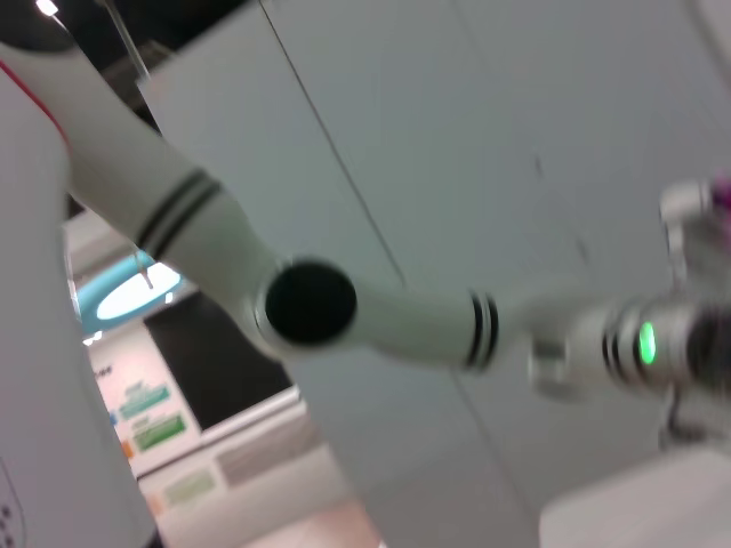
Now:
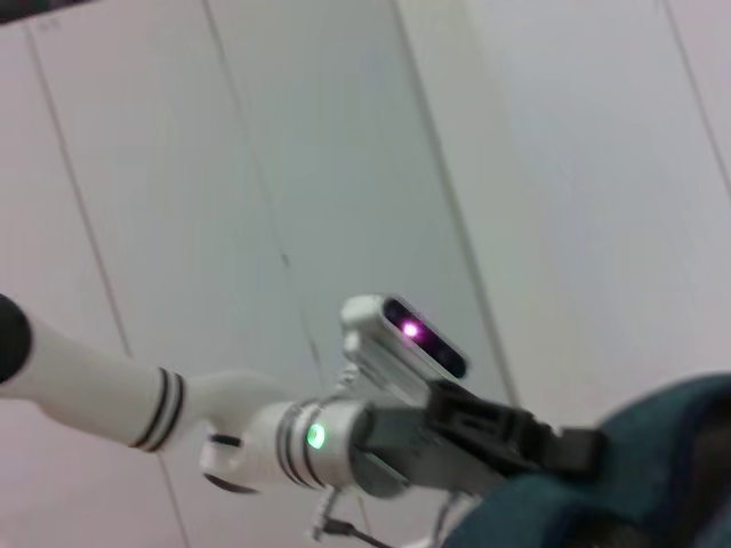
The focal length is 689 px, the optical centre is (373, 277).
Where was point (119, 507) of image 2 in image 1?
[432, 412]
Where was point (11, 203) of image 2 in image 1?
[288, 158]
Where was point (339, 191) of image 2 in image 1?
[592, 69]
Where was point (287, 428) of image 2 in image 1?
[613, 342]
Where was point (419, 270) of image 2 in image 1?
[700, 135]
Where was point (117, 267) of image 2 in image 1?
[386, 197]
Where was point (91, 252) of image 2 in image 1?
[362, 188]
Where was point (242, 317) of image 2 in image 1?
[511, 224]
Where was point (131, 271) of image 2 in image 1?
[399, 198]
